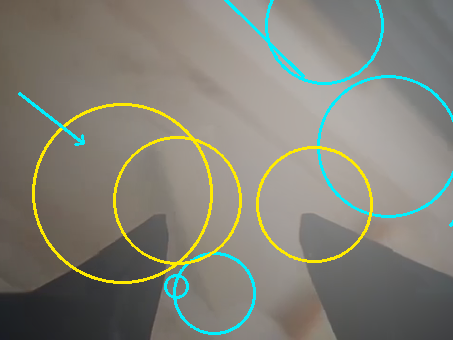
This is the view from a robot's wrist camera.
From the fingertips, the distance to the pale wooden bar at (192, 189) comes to 0.026 metres.
